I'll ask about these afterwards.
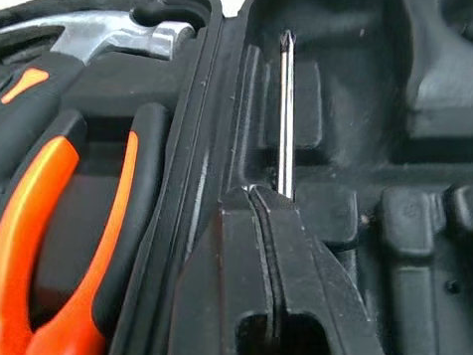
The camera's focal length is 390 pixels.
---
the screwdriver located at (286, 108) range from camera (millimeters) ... 140
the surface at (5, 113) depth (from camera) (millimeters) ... 142
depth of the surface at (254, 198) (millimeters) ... 91
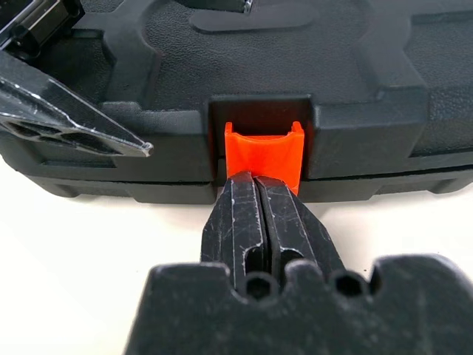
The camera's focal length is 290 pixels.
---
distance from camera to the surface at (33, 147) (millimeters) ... 117
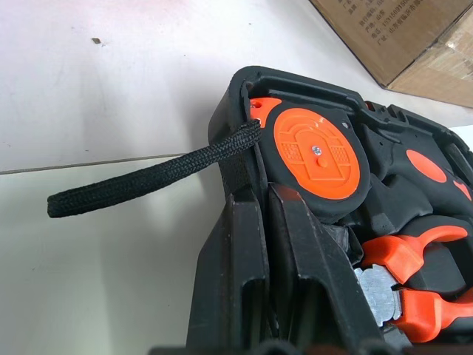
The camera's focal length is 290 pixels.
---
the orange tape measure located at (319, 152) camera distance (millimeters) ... 116
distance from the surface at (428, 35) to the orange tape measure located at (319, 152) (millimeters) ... 253
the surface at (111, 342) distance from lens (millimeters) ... 87
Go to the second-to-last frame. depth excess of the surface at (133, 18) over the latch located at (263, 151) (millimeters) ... 34
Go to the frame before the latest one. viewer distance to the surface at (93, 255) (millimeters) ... 132
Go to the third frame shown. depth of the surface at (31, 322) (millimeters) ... 82
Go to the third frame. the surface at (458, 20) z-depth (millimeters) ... 257
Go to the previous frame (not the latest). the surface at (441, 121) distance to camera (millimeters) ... 98
